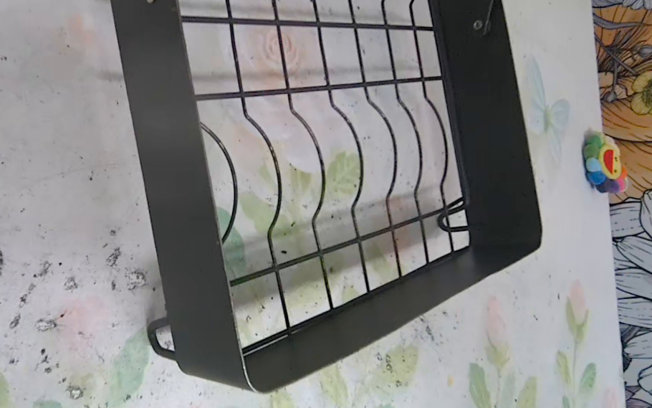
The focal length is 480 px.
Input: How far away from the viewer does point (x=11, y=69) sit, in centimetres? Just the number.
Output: 18.8
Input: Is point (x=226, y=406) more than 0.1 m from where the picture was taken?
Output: Yes
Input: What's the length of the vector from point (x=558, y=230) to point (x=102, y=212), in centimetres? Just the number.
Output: 52.3
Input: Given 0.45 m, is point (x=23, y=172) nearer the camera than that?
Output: Yes
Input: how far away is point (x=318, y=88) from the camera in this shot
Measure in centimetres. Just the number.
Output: 32.7
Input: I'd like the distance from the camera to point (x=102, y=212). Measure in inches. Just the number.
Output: 8.4
